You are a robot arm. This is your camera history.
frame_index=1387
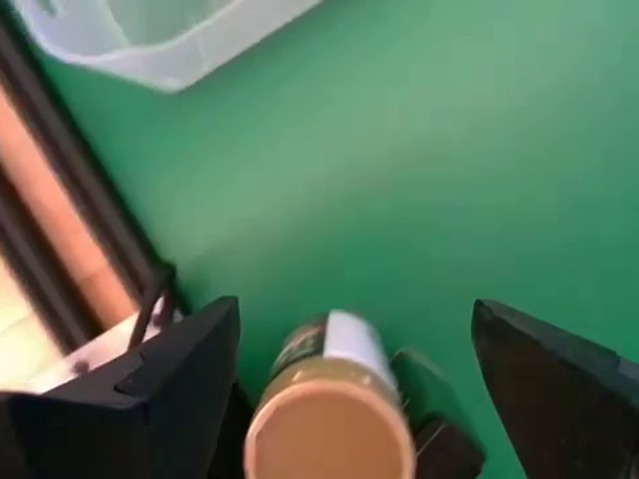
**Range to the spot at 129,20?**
245 mm

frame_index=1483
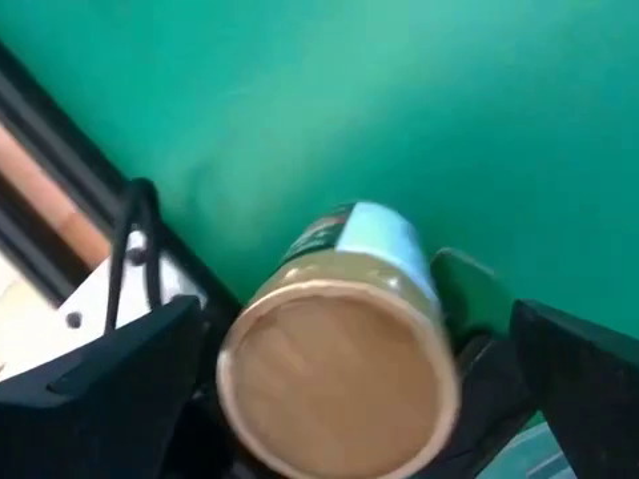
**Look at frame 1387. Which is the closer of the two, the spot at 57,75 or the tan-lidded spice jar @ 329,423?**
The tan-lidded spice jar @ 329,423

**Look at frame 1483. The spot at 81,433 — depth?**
59 mm

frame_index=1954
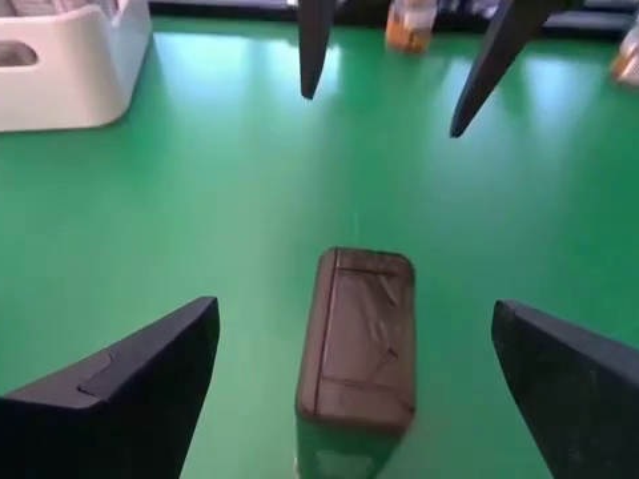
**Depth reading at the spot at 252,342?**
205 mm

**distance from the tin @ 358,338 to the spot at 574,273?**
176 mm

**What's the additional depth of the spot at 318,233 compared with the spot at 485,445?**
74 mm

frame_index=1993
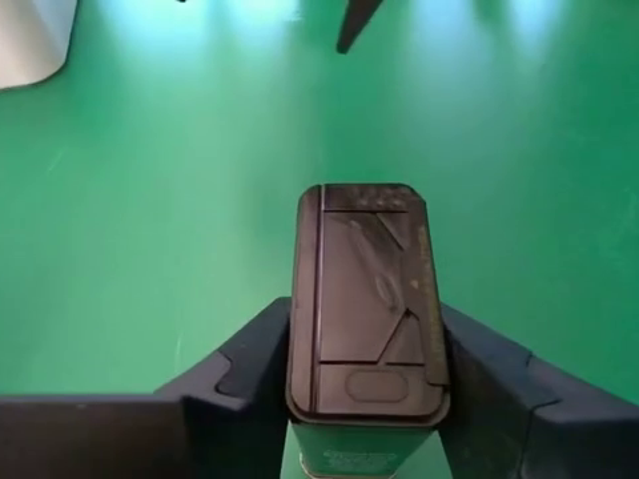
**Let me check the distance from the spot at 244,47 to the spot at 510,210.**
209 mm

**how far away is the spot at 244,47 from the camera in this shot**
301 mm

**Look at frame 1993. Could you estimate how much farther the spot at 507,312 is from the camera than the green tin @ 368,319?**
103 mm

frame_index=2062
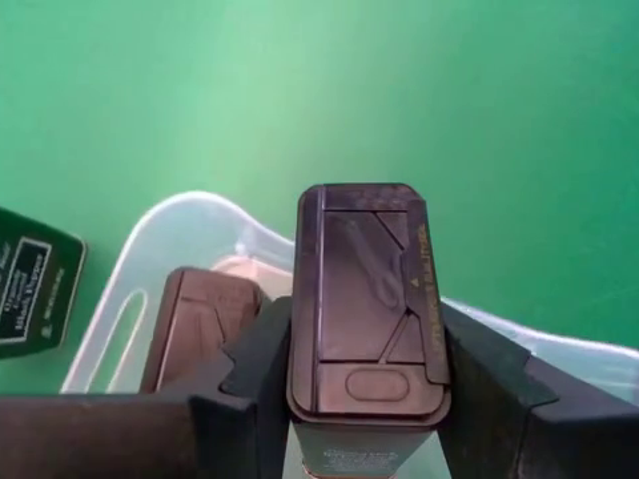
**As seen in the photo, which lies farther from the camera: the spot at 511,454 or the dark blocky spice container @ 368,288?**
The dark blocky spice container @ 368,288

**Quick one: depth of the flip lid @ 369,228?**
98 mm

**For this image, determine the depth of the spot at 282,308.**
97 mm

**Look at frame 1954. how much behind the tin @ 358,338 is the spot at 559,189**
165 mm

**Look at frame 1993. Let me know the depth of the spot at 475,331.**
84 mm

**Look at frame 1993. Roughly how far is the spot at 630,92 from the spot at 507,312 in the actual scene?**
180 mm

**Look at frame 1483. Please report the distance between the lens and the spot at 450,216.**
202 mm

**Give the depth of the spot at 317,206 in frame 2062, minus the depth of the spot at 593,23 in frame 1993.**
-206 mm

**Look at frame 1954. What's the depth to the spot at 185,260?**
236 mm

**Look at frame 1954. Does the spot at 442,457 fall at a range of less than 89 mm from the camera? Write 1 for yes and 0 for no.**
0

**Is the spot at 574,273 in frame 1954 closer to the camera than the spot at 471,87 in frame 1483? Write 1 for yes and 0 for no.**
0

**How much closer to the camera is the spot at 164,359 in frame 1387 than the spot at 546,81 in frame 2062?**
195 mm

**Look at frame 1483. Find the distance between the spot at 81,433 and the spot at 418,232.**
169 mm

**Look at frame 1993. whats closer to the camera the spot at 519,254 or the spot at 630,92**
The spot at 519,254

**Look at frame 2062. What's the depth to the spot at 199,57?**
246 mm

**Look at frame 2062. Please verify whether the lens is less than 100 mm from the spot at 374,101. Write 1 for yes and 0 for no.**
0

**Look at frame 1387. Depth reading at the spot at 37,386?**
252 mm

